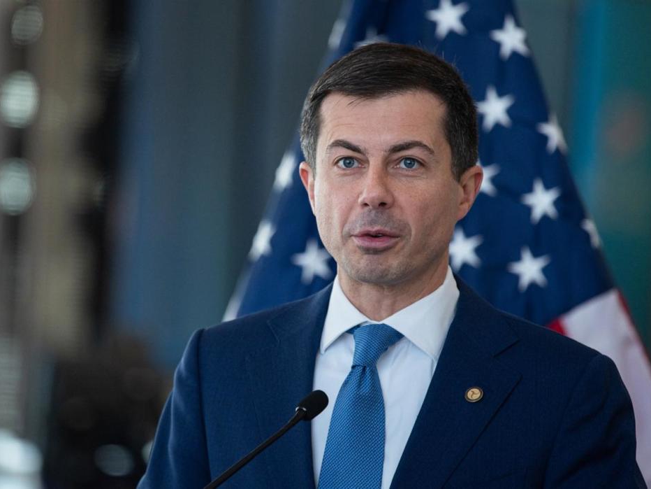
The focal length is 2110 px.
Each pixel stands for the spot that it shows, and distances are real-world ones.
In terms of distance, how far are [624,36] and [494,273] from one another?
4515 millimetres

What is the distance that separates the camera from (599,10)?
950 cm

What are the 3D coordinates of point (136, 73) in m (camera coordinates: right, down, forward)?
(-0.86, -0.78, 9.63)

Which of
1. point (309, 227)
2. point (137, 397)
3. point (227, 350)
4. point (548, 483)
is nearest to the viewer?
point (548, 483)

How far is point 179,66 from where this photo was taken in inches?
383

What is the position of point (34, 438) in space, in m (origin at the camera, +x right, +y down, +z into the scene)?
(-1.30, 0.86, 9.38)

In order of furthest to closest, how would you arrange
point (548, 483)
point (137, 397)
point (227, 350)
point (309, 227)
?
point (137, 397), point (309, 227), point (227, 350), point (548, 483)

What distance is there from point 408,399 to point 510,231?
73.9 inches

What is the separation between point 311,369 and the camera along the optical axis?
351cm

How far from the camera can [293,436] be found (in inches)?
131

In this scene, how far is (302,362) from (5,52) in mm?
5996

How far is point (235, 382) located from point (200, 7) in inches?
250

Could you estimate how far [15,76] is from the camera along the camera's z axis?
9.33 meters

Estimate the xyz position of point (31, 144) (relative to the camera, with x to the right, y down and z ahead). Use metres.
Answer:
(-1.31, -0.45, 9.40)

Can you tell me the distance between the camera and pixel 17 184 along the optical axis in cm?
938

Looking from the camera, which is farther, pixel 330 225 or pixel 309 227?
pixel 309 227

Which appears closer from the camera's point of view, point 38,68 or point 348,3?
point 348,3

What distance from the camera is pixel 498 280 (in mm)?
5188

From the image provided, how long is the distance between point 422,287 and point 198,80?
251 inches

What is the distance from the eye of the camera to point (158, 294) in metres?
9.64

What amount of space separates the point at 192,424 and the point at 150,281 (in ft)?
20.1

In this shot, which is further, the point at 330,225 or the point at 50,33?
the point at 50,33

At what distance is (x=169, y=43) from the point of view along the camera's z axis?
9.68m
